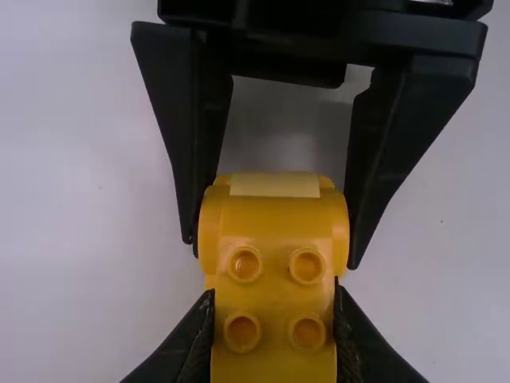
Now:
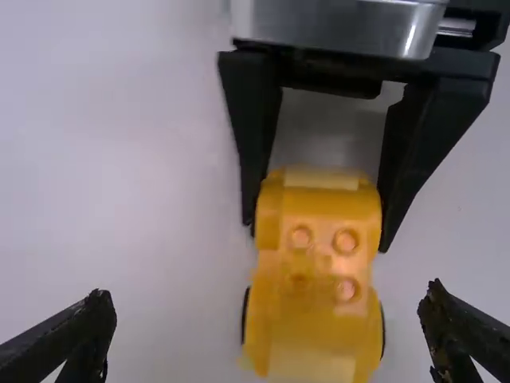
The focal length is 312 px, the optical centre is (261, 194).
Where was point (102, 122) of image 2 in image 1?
[13, 124]
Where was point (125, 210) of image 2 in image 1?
[44, 232]
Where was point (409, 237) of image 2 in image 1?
[382, 249]
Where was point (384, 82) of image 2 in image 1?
[349, 66]
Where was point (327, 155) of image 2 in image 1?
[287, 157]
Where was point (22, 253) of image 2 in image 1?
out of view
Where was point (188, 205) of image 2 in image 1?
[123, 223]
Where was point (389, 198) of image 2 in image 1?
[358, 210]
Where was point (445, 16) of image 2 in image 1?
out of view
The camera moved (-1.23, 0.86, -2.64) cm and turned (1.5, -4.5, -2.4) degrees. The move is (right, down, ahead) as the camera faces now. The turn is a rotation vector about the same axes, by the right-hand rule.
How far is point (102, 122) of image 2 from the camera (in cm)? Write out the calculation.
Same point in image 1: (13, 124)
Lens distortion: small
With the camera's turn undone = (13, 124) rotated by (-1.5, 4.5, 2.4) degrees = (55, 127)
Shift in x = 55 − 102 = -47 px
Pixels from centre = 55 − 261 = -206 px
Depth = (focal length × move right − pixels from centre × move ahead) / shift = (312 × (-1.23) − (-206) × (-2.64)) / (-47) = (-383.76 − 543.84) / (-47) = -927.6 / (-47) = 19.7 cm
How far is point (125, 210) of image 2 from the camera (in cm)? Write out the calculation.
Same point in image 1: (44, 232)
Lens distortion: small
With the camera's turn undone = (44, 232) rotated by (-1.5, 4.5, 2.4) degrees = (76, 230)
Shift in x = 76 − 125 = -49 px
Pixels from centre = 76 − 261 = -185 px
Depth = (focal length × move right − pixels from centre × move ahead) / shift = (312 × (-1.23) − (-185) × (-2.64)) / (-49) = (-383.76 − 488.4) / (-49) = -872.16 / (-49) = 17.8 cm
